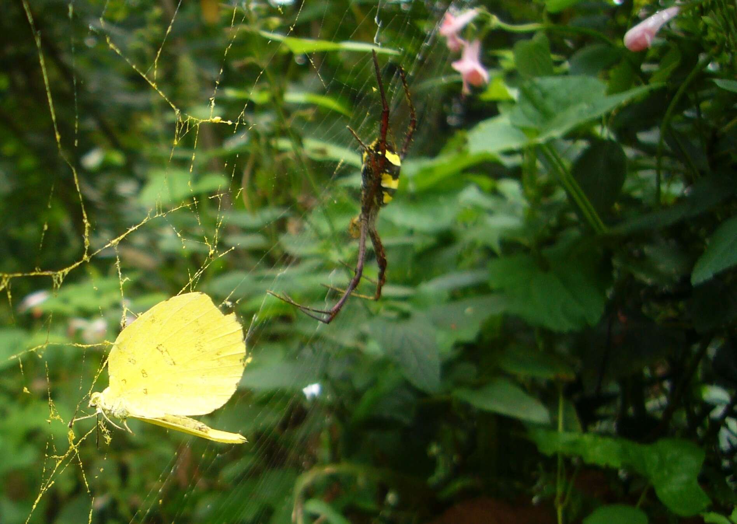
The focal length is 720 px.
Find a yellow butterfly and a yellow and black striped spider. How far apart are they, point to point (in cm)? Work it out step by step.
Yellow butterfly: pixel (175, 366), depth ~ 12.8 cm
Yellow and black striped spider: pixel (372, 196), depth ~ 16.7 cm
Offset across the image ~ 4.9 cm
Depth offset = 16.7 - 12.8 = 3.9 cm
Straight-line distance = sqrt(offset across the image**2 + depth offset**2) = sqrt(4.9**2 + 3.9**2) = 6.3 cm
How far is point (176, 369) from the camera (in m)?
0.128
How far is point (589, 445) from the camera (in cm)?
18.3
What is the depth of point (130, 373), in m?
0.126
